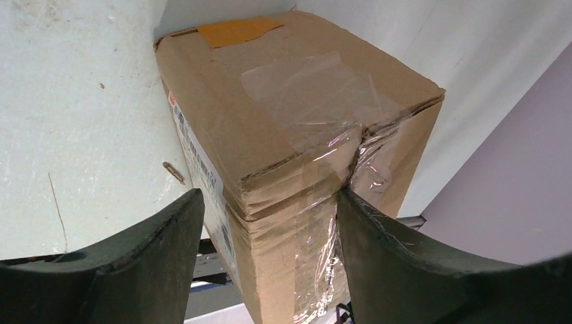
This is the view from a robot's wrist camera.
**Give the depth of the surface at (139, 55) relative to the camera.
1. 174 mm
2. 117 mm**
1. 174 mm

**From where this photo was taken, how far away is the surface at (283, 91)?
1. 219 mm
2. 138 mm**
2. 138 mm

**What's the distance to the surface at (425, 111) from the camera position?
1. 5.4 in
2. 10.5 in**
1. 5.4 in

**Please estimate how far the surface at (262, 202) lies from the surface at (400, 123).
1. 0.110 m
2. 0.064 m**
2. 0.064 m

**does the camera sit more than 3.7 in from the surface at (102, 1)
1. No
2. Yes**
2. Yes

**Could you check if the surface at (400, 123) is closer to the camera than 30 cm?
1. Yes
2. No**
1. Yes

